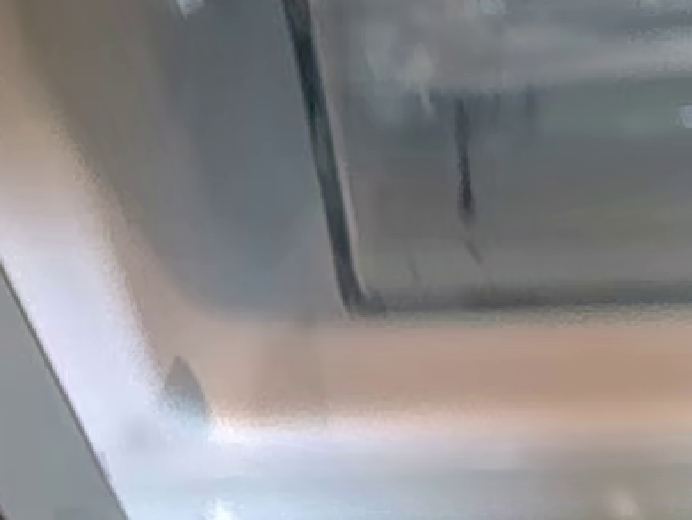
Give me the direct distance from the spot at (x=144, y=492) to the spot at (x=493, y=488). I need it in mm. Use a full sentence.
Going straight from the spot at (x=144, y=492) to the spot at (x=493, y=488) covers 74mm.
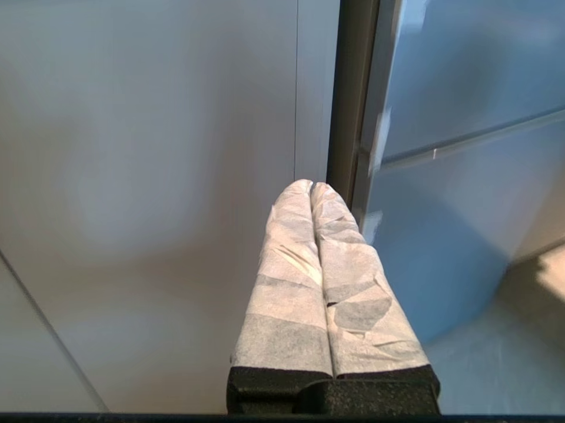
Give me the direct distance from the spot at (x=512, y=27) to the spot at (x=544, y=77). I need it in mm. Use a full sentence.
Going straight from the spot at (x=512, y=27) to the spot at (x=544, y=77) covers 169mm.
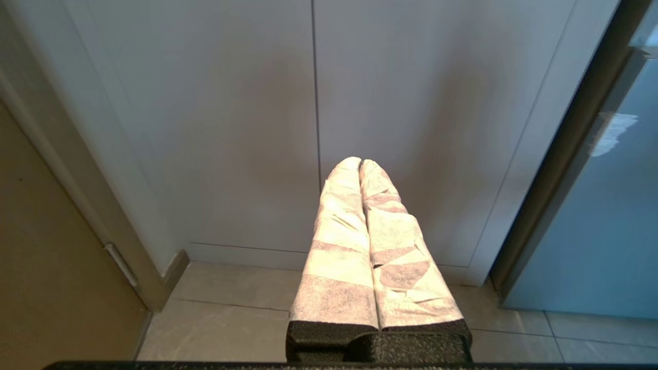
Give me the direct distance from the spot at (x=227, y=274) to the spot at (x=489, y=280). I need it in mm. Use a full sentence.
Going straight from the spot at (x=227, y=274) to the spot at (x=489, y=280) covers 895mm.
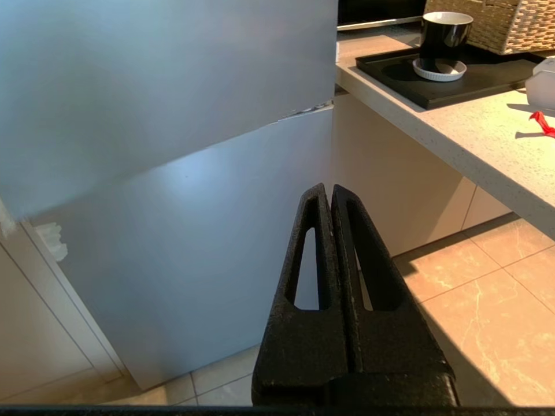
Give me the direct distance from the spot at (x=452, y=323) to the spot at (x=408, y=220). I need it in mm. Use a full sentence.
Going straight from the spot at (x=452, y=323) to the spot at (x=408, y=220) covers 374mm.
